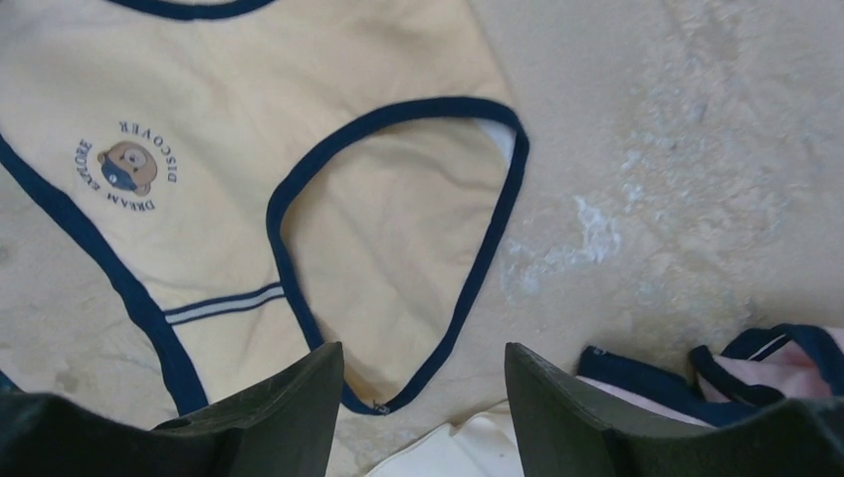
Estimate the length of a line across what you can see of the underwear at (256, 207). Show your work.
True size ≈ 21.9 cm
Endpoints: (41, 207), (512, 207)
Apparent size = 512 - 41 = 471 px
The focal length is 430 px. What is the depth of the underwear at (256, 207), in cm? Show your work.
Distance from the camera = focal length · true size / apparent size = 430 · 21.9 / 471 = 20.0 cm
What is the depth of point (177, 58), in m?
0.182
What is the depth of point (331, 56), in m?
0.180
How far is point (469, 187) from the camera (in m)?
0.192
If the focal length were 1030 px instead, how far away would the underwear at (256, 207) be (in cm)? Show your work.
Distance from the camera = focal length · true size / apparent size = 1030 · 21.9 / 471 = 47.9 cm
